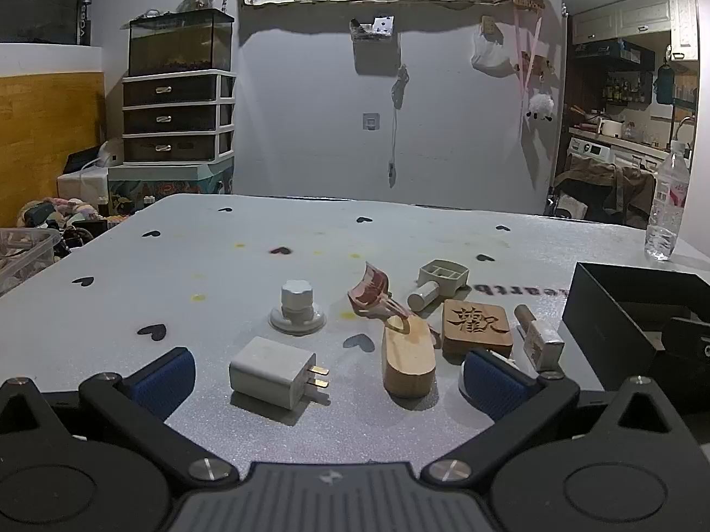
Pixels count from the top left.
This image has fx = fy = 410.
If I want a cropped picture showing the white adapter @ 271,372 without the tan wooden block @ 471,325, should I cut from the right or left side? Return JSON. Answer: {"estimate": "right"}
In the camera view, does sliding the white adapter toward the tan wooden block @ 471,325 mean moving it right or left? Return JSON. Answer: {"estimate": "right"}
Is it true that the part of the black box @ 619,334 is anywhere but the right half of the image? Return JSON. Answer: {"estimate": "no"}
